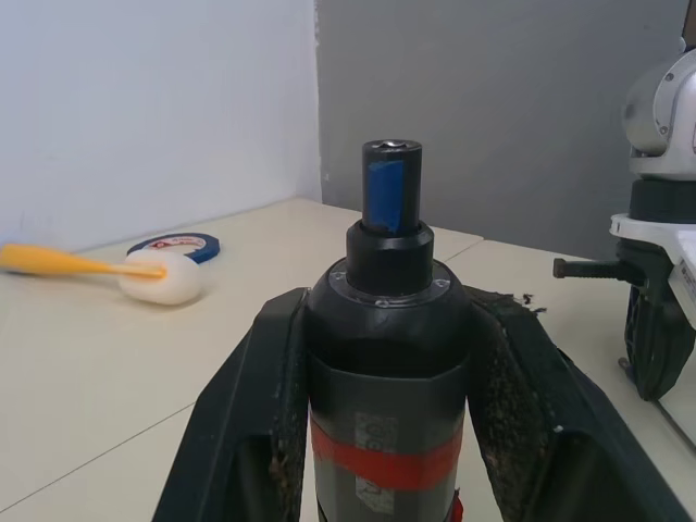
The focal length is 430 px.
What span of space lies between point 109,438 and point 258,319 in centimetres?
23.7

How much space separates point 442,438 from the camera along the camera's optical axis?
84 mm

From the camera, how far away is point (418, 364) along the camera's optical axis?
74mm

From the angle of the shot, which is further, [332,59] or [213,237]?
[332,59]

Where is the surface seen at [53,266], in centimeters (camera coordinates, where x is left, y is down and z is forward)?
(33.3, 0.4, 48.1)

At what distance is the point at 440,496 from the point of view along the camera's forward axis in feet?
0.300

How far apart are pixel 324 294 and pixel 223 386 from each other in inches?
0.99

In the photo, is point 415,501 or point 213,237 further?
point 213,237

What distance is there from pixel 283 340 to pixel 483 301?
0.039 m

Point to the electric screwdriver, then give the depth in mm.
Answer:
(387, 358), 74 mm

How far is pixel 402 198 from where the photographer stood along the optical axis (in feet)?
0.241

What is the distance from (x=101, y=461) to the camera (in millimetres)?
240

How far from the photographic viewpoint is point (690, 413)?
0.261 m

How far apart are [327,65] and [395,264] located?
815 mm

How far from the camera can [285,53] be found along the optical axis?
2.497 ft

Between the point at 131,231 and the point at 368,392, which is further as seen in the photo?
the point at 131,231

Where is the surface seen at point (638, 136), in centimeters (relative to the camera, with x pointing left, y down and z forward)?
(-16.2, -7.1, 23.5)

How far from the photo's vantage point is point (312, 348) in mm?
80
